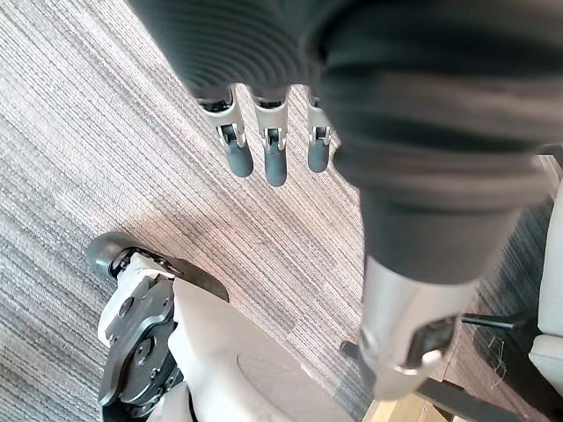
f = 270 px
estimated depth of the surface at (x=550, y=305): 52.1 centimetres
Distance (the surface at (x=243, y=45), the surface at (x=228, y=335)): 9.2 centimetres
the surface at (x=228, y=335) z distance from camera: 9.8 centimetres
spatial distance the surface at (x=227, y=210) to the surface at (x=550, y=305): 65.1 centimetres
